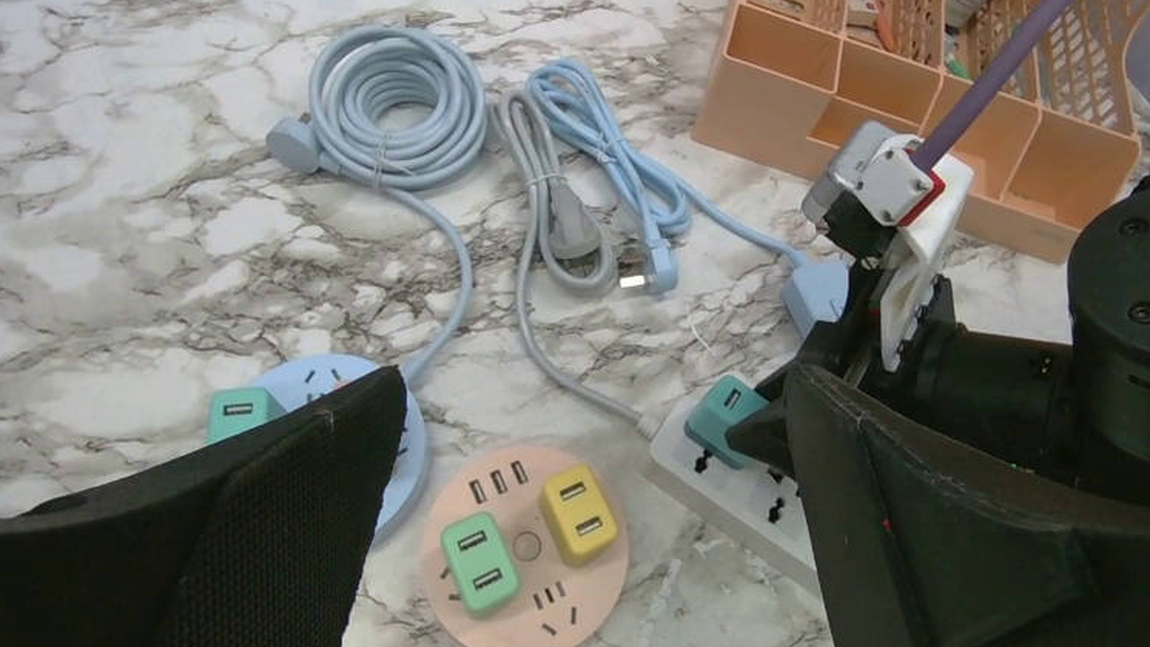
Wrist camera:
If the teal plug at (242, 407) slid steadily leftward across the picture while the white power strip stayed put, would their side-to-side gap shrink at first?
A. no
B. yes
A
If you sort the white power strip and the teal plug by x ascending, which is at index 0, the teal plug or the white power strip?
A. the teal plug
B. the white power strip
A
